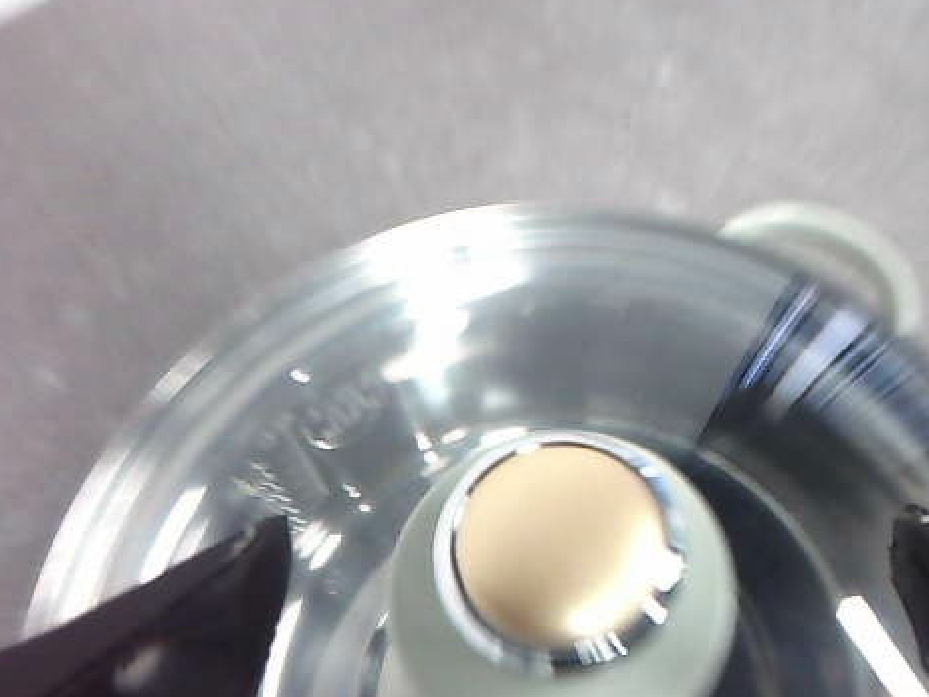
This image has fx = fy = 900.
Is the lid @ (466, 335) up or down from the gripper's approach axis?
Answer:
down
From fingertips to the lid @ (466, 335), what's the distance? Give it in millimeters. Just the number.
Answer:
160
